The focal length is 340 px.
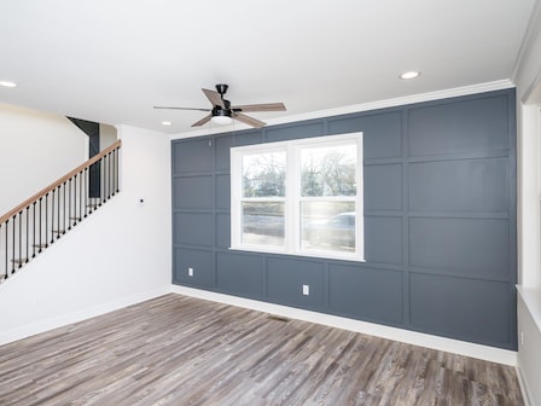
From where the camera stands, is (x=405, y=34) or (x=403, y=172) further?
(x=403, y=172)

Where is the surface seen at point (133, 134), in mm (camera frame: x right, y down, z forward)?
(-2163, -1072, 5167)

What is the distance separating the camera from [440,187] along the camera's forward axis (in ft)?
12.3

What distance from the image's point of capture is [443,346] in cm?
371

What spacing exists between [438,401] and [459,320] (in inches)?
44.5

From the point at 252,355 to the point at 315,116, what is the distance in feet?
9.85

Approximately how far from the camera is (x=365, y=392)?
287cm

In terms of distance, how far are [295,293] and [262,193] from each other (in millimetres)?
1506

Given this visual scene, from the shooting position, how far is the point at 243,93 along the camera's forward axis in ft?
11.9

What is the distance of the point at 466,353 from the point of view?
3581mm

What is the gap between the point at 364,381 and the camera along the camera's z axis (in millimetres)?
3046

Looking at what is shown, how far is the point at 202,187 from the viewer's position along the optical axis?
5.54 metres

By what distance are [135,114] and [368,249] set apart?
3.48 meters

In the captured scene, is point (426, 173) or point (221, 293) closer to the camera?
point (426, 173)

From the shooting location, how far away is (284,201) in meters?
4.87

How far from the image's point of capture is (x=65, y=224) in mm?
5075

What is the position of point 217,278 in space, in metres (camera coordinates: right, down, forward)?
(-0.85, 1.20, 5.34)

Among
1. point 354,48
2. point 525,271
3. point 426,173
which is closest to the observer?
point 354,48

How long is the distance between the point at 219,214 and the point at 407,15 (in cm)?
384

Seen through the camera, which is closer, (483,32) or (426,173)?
(483,32)

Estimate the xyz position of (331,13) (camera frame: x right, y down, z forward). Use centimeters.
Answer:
(37, -118, 214)

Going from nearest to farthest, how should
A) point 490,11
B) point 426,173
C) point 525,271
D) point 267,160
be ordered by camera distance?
point 490,11, point 525,271, point 426,173, point 267,160

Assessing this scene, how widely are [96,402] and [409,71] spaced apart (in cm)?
386
